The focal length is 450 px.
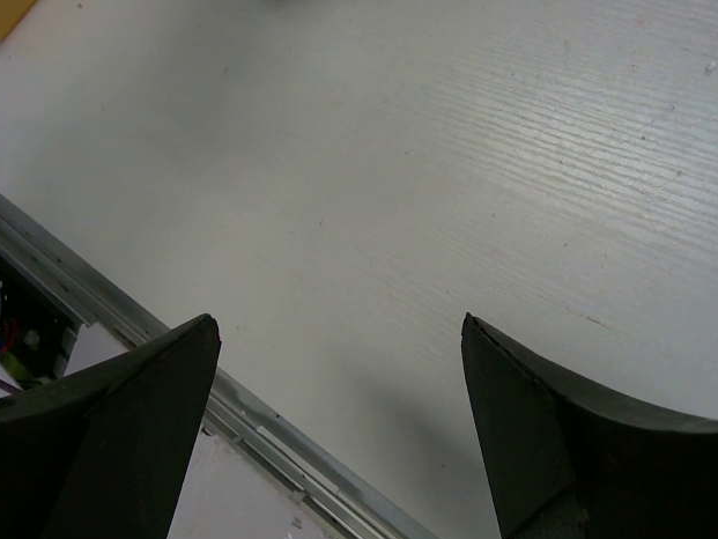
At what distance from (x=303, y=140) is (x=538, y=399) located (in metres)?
0.259

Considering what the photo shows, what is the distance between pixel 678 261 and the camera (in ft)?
0.702

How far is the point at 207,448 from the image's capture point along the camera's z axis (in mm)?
339

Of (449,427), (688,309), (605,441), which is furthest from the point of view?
(449,427)

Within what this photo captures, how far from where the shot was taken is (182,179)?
36.0 centimetres

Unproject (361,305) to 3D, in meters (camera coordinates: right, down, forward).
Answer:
(0.001, 0.023, 0.289)

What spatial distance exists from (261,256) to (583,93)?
222 mm

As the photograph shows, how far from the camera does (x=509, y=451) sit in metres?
0.102

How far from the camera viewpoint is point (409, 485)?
274 millimetres

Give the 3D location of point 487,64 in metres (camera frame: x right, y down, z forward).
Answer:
(0.072, -0.115, 0.254)

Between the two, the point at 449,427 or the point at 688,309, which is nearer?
the point at 688,309

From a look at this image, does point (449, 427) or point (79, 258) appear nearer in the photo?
point (449, 427)

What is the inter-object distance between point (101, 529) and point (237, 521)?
28.1 centimetres

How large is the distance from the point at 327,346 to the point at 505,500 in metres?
0.202

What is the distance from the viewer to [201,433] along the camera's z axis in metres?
0.342

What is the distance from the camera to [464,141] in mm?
260

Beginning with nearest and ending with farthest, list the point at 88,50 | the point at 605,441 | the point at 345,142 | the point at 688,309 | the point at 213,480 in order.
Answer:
1. the point at 605,441
2. the point at 688,309
3. the point at 345,142
4. the point at 213,480
5. the point at 88,50

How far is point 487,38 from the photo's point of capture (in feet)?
0.835

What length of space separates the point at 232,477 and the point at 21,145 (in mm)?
403

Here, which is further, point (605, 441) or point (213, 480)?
point (213, 480)

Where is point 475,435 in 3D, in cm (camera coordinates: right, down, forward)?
(6.7, 9.5, 25.6)

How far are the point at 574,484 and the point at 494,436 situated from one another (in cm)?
4.2

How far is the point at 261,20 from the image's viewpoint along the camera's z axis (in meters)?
0.325
